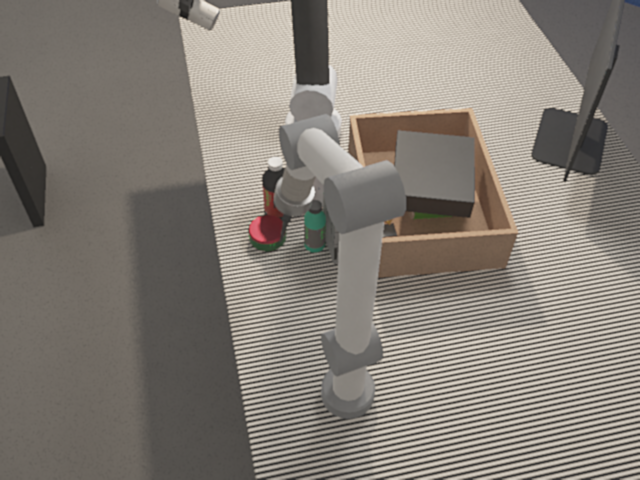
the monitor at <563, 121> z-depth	1.83 m
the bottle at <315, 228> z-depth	1.49 m
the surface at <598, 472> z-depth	1.24 m
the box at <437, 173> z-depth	1.53 m
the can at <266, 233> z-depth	1.54 m
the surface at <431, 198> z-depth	1.49 m
